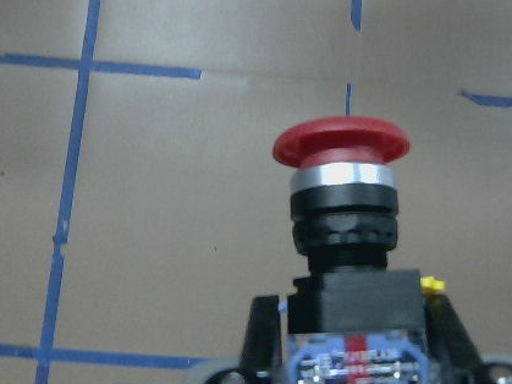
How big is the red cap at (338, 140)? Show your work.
Real span: about 4.1 cm
Edge pixels: (275, 144), (408, 137)
Apparent span = sqrt((408 - 275)^2 + (144 - 137)^2) = 133 px
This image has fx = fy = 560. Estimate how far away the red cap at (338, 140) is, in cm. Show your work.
Depth = focal length * real span / apparent span = 560 * 4.1 / 133 = 17.3 cm
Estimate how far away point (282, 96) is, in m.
0.508
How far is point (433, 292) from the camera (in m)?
0.157
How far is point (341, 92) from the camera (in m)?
0.513
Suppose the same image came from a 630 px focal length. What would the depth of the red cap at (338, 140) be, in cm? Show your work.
Depth = focal length * real span / apparent span = 630 * 4.1 / 133 = 19.4 cm
